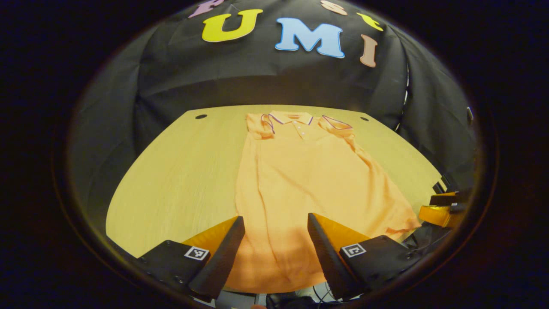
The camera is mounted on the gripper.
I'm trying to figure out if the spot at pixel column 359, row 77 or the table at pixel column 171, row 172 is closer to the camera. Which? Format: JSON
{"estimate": "table at pixel column 171, row 172"}
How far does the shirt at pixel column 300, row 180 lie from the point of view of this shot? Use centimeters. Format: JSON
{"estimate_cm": 26.8}
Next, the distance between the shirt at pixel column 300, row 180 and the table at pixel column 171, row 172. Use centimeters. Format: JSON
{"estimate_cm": 30.1}
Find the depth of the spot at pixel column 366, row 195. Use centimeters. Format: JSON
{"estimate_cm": 23.0}
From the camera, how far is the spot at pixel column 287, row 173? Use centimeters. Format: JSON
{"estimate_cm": 28.4}
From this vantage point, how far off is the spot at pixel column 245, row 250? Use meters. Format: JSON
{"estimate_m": 0.148}
